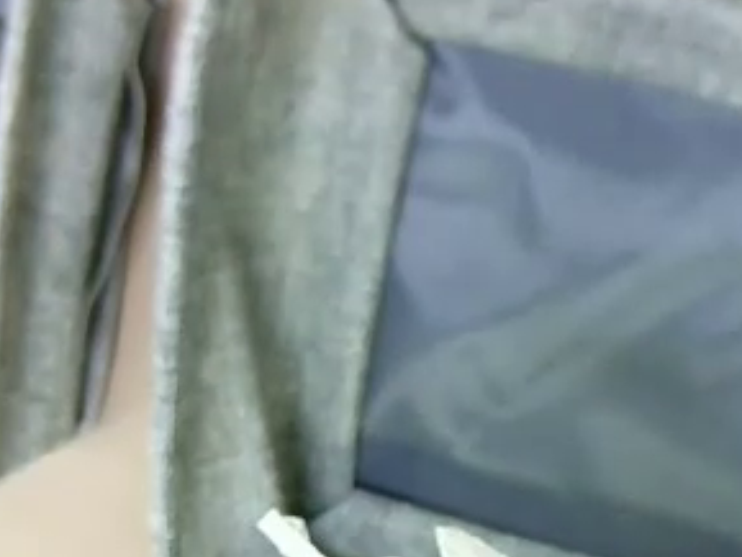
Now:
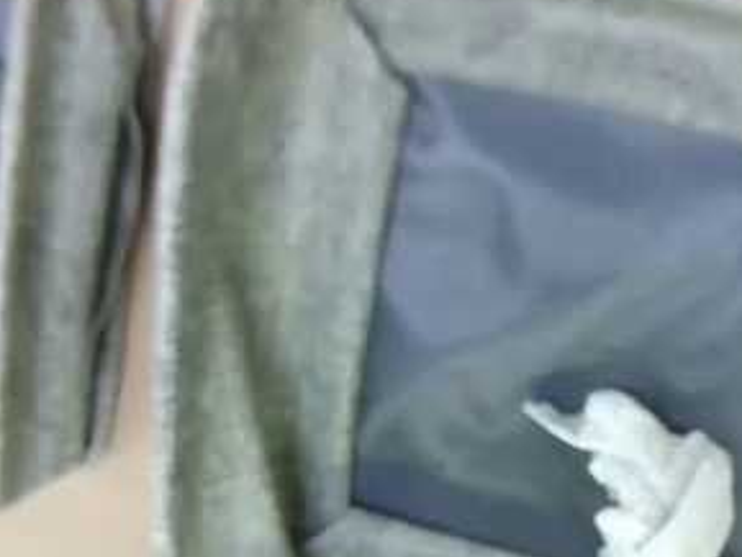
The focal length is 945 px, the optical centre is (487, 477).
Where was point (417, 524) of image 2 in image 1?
[423, 508]
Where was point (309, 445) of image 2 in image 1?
[311, 422]
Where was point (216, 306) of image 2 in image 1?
[221, 273]
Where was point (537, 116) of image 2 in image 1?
[562, 85]
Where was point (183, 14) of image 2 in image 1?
out of view
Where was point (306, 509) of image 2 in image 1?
[308, 490]
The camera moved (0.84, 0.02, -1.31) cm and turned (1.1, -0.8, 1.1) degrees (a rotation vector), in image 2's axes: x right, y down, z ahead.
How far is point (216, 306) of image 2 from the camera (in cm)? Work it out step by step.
Match in image 1: (221, 273)
Lens distortion: too large to triangulate
Estimated depth ≈ 27.1 cm
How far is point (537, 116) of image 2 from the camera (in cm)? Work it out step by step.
Match in image 1: (562, 85)
Lens distortion: too large to triangulate
Estimated depth ≈ 27.7 cm
